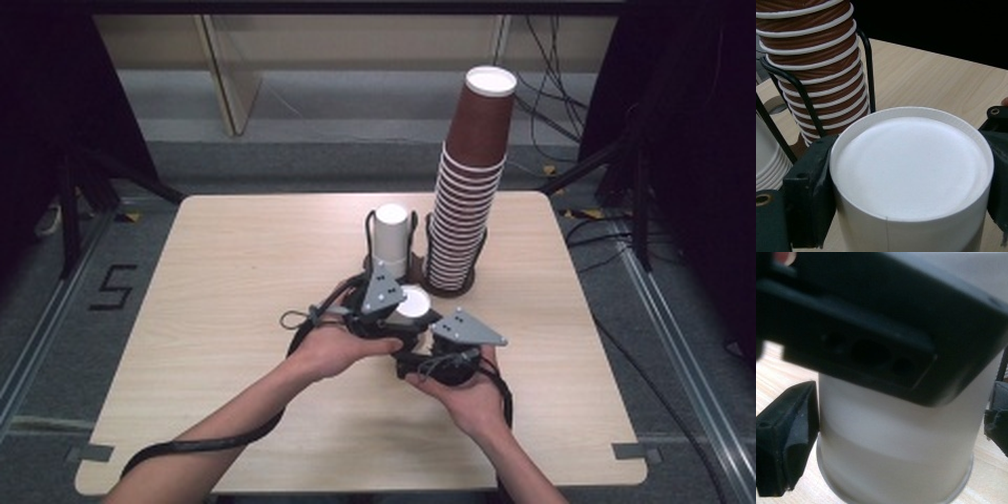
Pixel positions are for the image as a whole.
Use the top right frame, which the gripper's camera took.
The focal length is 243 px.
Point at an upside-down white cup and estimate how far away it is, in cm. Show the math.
Location: (911, 167)
Edge pixels: (835, 187), (989, 187)
Size in the image = 989 - 835 = 154 px
Real size ~ 4.7 cm
Depth = focal length * real size / size in the image = 243 * 4.7 / 154 = 7.4 cm
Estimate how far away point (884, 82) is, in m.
0.397
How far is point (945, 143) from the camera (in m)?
0.088
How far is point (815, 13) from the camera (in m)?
0.179
